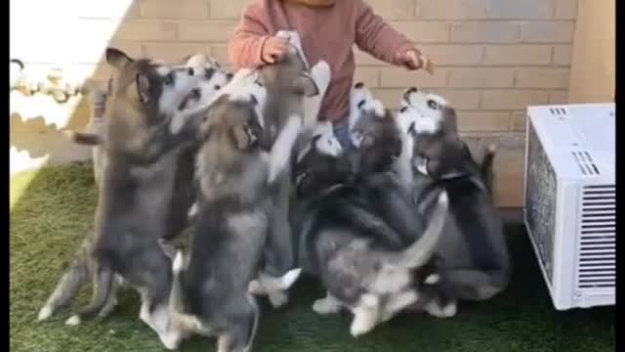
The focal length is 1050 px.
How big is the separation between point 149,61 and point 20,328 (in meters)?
0.43

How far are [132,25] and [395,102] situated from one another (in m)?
0.55

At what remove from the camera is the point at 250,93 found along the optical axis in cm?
149

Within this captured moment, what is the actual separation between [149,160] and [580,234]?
0.60 meters

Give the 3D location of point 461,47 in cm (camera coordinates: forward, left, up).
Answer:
(214, -30, 26)

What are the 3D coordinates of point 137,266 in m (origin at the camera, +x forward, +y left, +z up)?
(1.48, 0.25, -0.13)

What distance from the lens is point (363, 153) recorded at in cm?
159

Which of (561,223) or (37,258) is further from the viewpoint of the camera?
(37,258)

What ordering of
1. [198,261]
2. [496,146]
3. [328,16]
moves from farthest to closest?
[496,146]
[328,16]
[198,261]

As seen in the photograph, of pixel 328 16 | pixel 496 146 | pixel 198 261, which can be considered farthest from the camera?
pixel 496 146

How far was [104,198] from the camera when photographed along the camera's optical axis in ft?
4.91

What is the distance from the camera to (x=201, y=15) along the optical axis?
83.2 inches

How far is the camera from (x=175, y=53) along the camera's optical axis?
2.13 meters

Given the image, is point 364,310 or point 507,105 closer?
point 364,310

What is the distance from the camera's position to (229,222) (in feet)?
4.69

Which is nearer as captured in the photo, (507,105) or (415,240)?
(415,240)

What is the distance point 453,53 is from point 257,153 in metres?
0.81

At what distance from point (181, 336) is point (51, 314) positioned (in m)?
0.22

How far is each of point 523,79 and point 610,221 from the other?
0.80 metres

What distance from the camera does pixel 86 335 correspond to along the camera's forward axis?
1.51 m

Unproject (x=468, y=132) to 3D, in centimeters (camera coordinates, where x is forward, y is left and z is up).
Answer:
(217, -32, 9)

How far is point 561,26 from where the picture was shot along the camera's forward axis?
2.12 m

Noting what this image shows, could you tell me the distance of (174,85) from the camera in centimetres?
153
